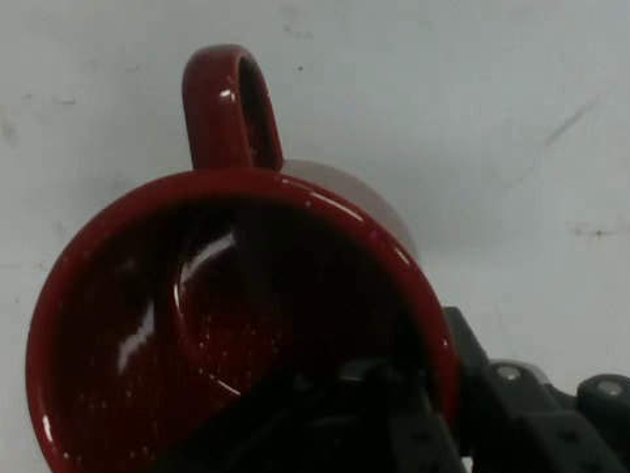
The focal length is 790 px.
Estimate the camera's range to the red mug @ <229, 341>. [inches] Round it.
9 in
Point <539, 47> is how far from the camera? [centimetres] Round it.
26 cm
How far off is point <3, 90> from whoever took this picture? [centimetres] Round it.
30 cm
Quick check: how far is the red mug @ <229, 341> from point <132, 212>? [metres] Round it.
0.07 m
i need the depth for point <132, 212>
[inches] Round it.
6 in
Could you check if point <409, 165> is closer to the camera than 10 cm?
no
